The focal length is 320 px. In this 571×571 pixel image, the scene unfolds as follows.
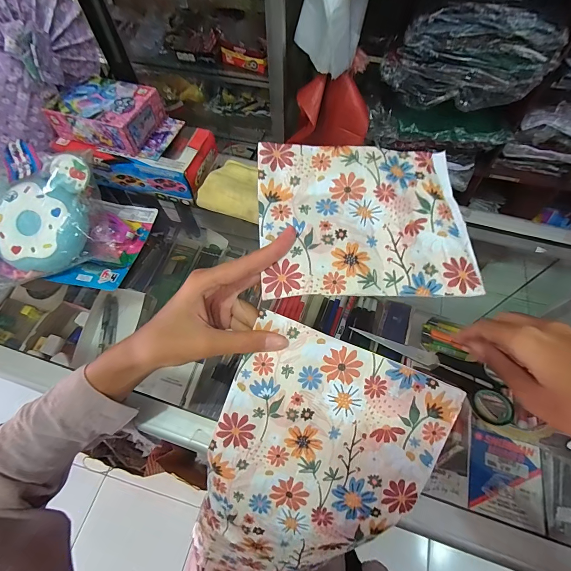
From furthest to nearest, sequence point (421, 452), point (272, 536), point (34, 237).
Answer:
point (34, 237)
point (272, 536)
point (421, 452)

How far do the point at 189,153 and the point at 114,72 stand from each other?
0.805 meters

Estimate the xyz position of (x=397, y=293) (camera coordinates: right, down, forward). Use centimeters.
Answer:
(7.9, 0.6, 22.5)

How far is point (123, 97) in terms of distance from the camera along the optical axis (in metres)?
0.401

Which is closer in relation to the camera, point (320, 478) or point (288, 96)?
point (320, 478)

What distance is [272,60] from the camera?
887 millimetres

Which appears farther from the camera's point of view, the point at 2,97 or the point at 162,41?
the point at 162,41

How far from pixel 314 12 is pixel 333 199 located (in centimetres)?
84.4

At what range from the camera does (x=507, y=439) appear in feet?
1.537

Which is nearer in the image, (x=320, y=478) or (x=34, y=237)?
(x=320, y=478)

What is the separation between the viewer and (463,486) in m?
0.439

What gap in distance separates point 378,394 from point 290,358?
71 millimetres

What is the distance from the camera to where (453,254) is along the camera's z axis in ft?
0.785

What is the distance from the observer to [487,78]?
822mm

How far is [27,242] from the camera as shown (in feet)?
1.192

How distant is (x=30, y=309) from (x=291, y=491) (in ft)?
1.909

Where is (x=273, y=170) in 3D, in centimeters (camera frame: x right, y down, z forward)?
(-1.0, -9.4, 26.0)

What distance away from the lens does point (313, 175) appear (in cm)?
26.2

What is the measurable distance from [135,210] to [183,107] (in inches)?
43.06

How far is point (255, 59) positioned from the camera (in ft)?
3.164

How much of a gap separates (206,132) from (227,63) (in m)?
0.785

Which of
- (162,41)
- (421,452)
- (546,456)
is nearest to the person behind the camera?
(421,452)

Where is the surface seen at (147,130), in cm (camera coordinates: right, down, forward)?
(-18.0, -20.2, 41.3)
